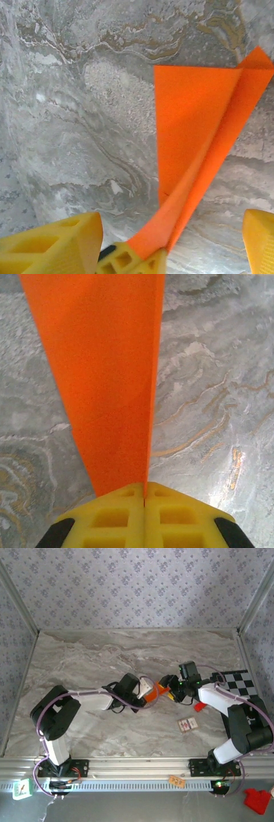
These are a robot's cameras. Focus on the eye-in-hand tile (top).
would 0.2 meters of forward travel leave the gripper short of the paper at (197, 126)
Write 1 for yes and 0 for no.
0
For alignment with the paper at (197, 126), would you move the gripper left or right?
right
